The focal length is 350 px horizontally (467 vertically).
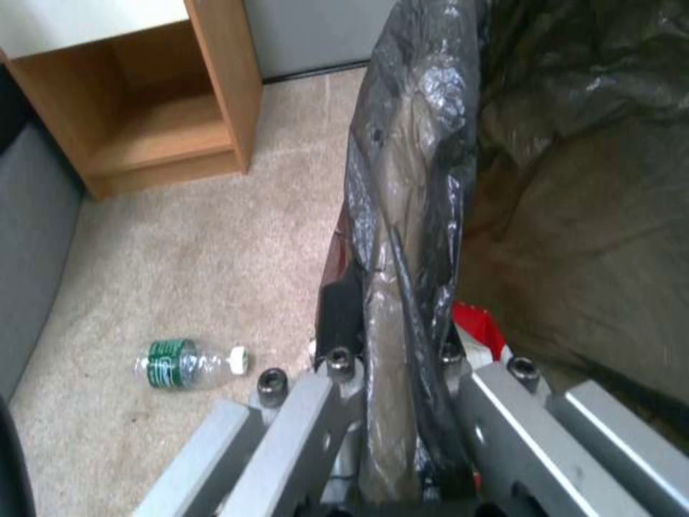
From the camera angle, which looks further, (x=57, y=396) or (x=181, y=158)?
(x=181, y=158)

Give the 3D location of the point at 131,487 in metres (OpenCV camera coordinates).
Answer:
(-0.327, 0.256, 0.532)

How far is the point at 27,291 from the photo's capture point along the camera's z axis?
27.08 inches

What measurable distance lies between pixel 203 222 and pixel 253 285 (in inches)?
8.33

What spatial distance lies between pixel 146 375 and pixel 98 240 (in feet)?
1.169

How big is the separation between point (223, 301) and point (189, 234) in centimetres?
19.2

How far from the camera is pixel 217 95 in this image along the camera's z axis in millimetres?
768

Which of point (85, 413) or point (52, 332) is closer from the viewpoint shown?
point (85, 413)

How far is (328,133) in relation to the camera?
37.12 inches

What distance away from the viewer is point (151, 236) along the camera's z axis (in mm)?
816

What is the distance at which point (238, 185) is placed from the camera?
87.5 cm

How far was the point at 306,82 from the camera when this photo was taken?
1080 millimetres

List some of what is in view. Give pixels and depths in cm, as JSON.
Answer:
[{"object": "green-labelled bottle", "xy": [187, 360], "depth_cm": 59.5}]

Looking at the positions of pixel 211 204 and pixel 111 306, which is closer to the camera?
pixel 111 306

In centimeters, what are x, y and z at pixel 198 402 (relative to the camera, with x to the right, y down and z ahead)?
(-25.3, 17.9, 60.3)

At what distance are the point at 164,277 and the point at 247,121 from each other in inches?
14.77

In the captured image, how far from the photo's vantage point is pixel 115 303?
723 millimetres

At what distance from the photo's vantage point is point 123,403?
60.6 cm
